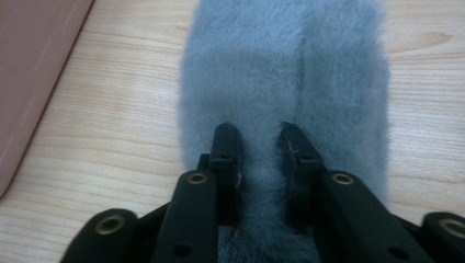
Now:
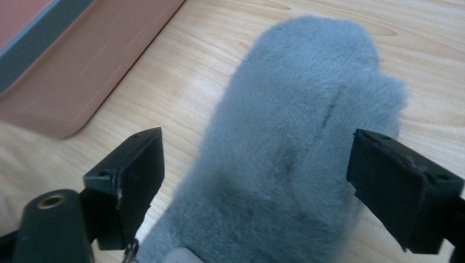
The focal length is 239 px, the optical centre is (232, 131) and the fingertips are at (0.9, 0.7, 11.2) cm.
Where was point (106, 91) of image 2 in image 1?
[26, 133]
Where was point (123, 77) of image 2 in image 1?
[44, 109]
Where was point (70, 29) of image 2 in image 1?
out of view
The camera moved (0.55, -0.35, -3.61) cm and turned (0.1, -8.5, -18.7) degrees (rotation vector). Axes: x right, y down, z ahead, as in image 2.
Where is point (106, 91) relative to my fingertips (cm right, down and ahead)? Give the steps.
Same point in image 1: (26, 133)
Lens distortion: small
Corrected for the turn = (26, 133) rotated by (-0.1, 8.5, 18.7) degrees = (89, 79)
Parallax in x = 89 − 106 = -17 px
Pixels from centre = 89 − 232 = -143 px
Depth = (focal length × move right − pixels from centre × move ahead) / parallax = (239 × 0.55 − (-143) × (-3.61)) / (-17) = (131.45 − 516.23) / (-17) = -384.78 / (-17) = 22.6 cm
Right of the camera = (x − centre x) × depth / focal length = (106 − 232) × 22.6 / 239 = -11.9 cm
Down from the camera = (y − centre y) × depth / focal length = (91 − 131) × 22.6 / 239 = -3.8 cm
From the fingertips = (right, down, depth) − fingertips = (-11.9, -3.8, 22.6) − (0.9, 0.7, 11.2) = (-12.8, -4.5, 11.4) cm
Between the fingers? no
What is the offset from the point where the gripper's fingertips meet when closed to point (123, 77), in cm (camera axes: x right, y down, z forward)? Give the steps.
Same point in image 1: (44, 109)
Lens distortion: small
Corrected for the turn = (44, 109) rotated by (-0.1, 8.5, 18.7) degrees = (110, 63)
Parallax in y = 63 − 77 = -14 px
Pixels from centre = 63 − 131 = -68 px
Depth = (focal length × move down − pixels from centre × move ahead) / parallax = (239 × (-0.35) − (-68) × (-3.61)) / (-14) = (-83.65 − 245.48) / (-14) = -329.13 / (-14) = 23.5 cm
Right of the camera = (x − centre x) × depth / focal length = (123 − 232) × 23.5 / 239 = -10.7 cm
Down from the camera = (y − centre y) × depth / focal length = (77 − 131) × 23.5 / 239 = -5.3 cm
From the fingertips = (right, down, depth) − fingertips = (-10.7, -5.3, 23.5) − (0.9, 0.7, 11.2) = (-11.6, -6.0, 12.3) cm
Between the fingers? no
